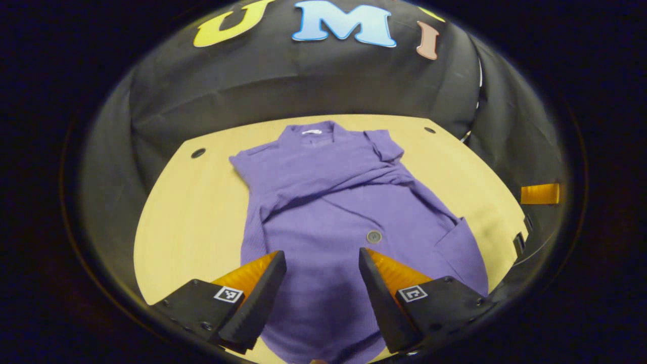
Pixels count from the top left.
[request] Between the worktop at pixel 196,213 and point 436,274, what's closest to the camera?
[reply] point 436,274
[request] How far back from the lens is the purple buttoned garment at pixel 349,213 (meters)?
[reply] approximately 0.24 m
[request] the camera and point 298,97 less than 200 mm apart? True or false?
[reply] false
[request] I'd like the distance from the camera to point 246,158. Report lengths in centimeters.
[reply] approximately 31 cm
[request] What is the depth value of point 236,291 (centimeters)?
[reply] approximately 6 cm
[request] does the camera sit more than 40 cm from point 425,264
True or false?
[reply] false
